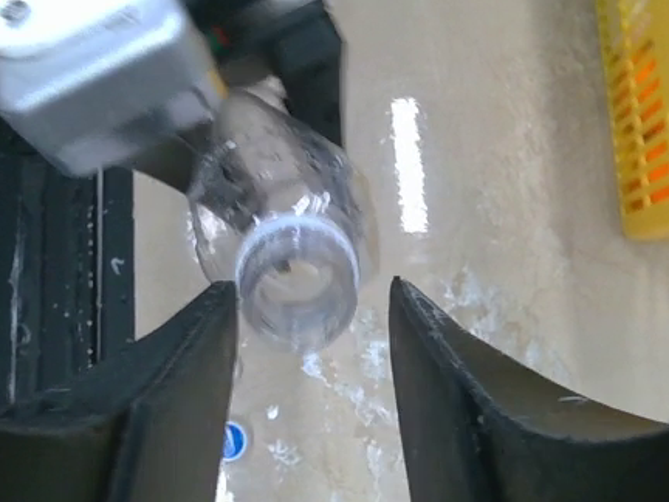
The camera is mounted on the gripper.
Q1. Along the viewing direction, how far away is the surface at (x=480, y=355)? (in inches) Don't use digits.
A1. four inches

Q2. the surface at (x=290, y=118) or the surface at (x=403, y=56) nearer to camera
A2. the surface at (x=290, y=118)

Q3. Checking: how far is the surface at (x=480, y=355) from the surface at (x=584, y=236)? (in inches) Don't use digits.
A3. seventeen inches

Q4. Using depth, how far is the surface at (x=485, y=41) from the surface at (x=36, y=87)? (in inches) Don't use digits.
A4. nineteen inches

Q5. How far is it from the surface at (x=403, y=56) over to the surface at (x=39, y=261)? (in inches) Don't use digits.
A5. fourteen inches

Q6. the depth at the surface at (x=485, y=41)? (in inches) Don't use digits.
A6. twenty-one inches

